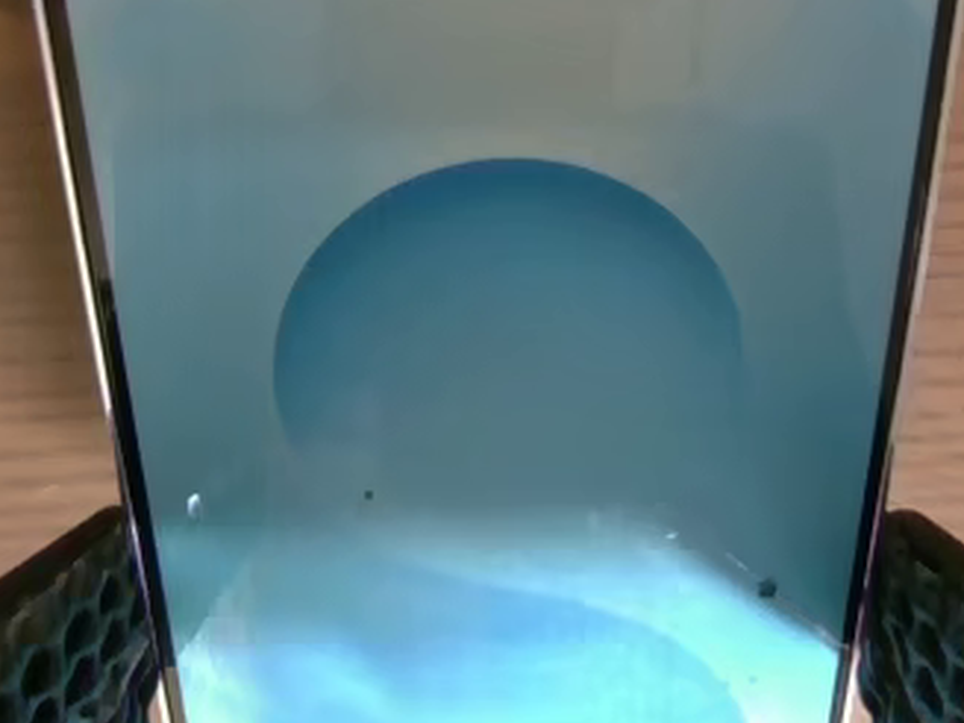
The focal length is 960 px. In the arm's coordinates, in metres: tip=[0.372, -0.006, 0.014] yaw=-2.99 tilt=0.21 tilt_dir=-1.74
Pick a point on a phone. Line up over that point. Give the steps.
Phone: pixel (501, 54)
Spot straight below the gripper: (489, 572)
Error right in the image ≈ 0.000 m
Error up in the image ≈ 0.052 m
Image right, in the arm's axes = (cos(yaw), sin(yaw)) = (cos(-2.99), sin(-2.99)) = (-0.989, -0.151)
Image up, in the arm's axes = (-sin(yaw), cos(yaw)) = (0.151, -0.989)
Move = error right × image right + error up × image up = 0.000 × (-0.989, -0.151) + 0.052 × (0.151, -0.989) = (0.008, -0.051) m
Goal = tip + move = (0.372, -0.006) + (0.008, -0.051) = (0.380, -0.057) m
Length of the move = √(0.008² + (-0.051)²) = 0.052 m
Lined up already (within 0.02 m)? 0.052 ≥ 0.02, so no
